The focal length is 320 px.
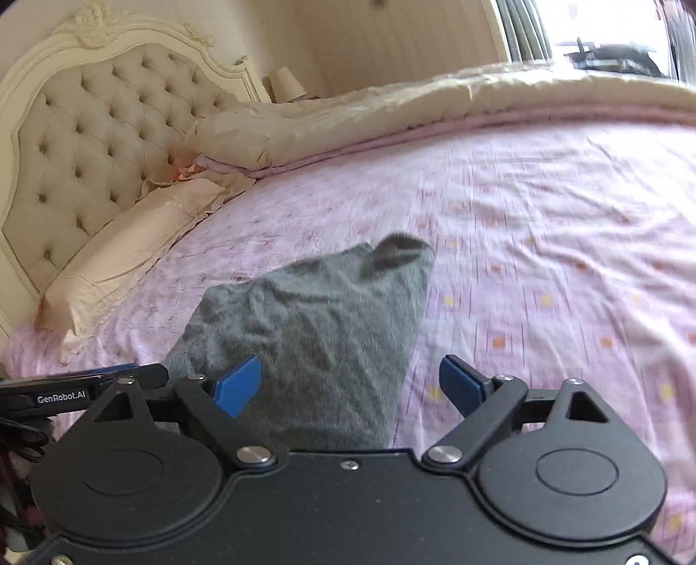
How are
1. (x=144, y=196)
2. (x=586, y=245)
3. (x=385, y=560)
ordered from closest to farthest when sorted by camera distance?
(x=385, y=560), (x=586, y=245), (x=144, y=196)

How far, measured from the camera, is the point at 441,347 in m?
0.224

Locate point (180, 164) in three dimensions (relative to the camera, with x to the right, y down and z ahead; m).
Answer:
(-0.687, -0.484, 1.110)

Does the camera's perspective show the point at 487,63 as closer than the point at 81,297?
No

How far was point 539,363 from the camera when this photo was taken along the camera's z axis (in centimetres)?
18.3

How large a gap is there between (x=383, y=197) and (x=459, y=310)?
0.906ft

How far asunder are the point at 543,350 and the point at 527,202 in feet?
0.719

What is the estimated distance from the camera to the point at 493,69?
0.925 meters

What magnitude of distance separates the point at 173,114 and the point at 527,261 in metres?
1.387

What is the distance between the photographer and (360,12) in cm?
169.6

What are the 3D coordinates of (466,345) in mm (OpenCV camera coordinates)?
(82, 43, 219)

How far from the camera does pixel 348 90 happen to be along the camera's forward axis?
2198 mm

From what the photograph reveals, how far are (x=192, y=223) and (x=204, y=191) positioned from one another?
0.130m

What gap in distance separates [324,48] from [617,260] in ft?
8.550

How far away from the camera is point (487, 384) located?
0.098 meters

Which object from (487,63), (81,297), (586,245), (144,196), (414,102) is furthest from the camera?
(487,63)

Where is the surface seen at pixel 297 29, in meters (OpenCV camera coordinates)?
(-0.418, -1.974, 1.904)

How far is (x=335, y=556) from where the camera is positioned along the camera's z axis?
3.4 cm

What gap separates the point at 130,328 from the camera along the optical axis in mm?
426

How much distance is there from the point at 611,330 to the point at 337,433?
0.194 m

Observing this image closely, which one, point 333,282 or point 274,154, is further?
point 274,154

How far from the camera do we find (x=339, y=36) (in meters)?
1.902

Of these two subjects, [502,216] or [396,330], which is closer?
[396,330]
